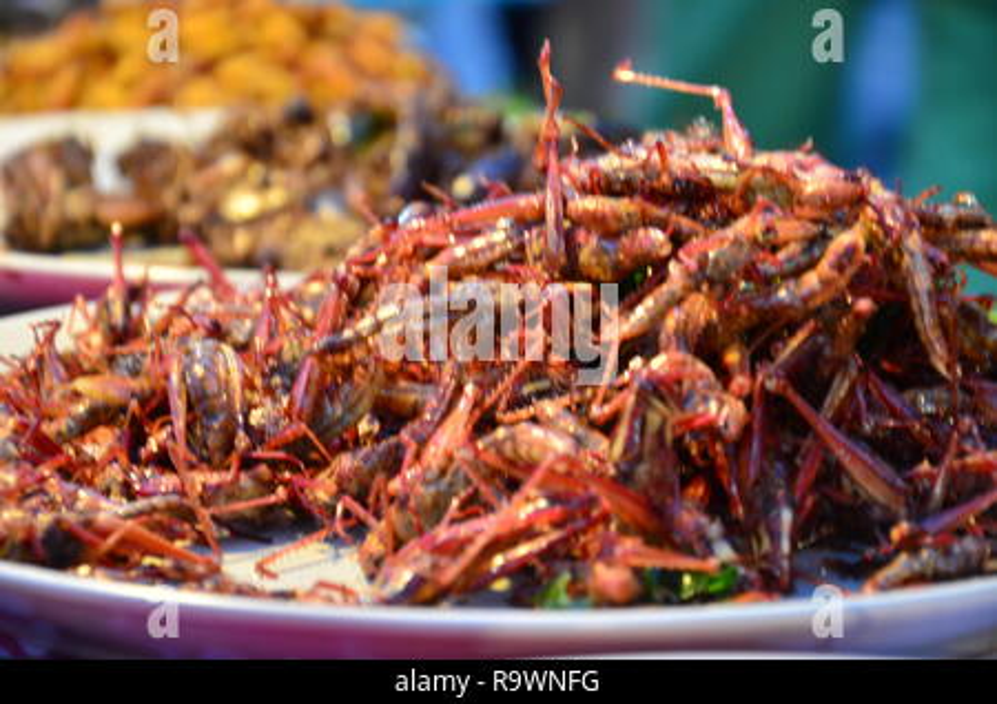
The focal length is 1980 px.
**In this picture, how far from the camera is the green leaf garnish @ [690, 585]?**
52.1 cm

